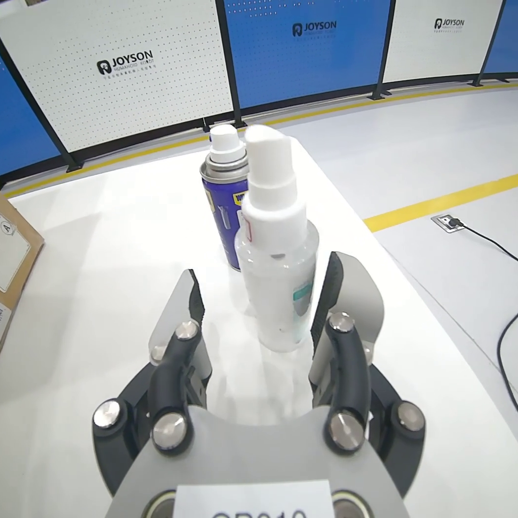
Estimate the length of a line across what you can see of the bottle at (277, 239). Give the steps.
Real span ≈ 3.9 cm
Endpoints: (236, 235), (318, 243)
Apparent span = sqrt((318 - 236)^2 + (243 - 235)^2) = 82 px
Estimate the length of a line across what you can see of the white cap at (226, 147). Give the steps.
Real span ≈ 2.2 cm
Endpoints: (221, 124), (229, 161)
Apparent span = sqrt((229 - 221)^2 + (161 - 124)^2) = 38 px
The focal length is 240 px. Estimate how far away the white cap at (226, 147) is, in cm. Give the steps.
Distance = focal length * real span / apparent span = 240 * 2.2 / 38 = 13.9 cm
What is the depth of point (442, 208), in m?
1.166
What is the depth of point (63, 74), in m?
1.496
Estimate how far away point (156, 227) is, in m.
0.283
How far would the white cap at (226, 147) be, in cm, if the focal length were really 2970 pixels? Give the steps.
Distance = focal length * real span / apparent span = 2970 * 2.2 / 38 = 171.9 cm
